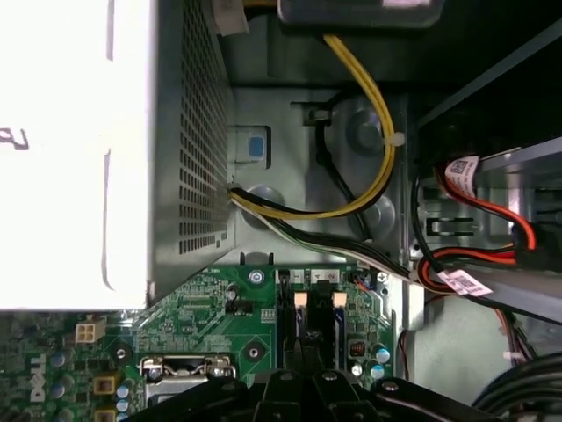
From the lens, the power supply at pixel (132, 149) is about 5.9 cm away.
The additional distance from the camera to the processor socket at pixel (184, 373), beyond the spot at pixel (327, 403), is 10.4 cm.
The distance separating the processor socket at pixel (184, 373) and the motherboard at pixel (203, 307) is roughly 3.7 cm.
From the lens, the spot at pixel (97, 393) is about 18.8 cm away.
From the lens, the motherboard at pixel (203, 307) is about 19.9 cm away.
The spot at pixel (209, 350) appears at a camera distance of 19.8 cm.
The spot at pixel (415, 313) is at a depth of 20.9 cm.
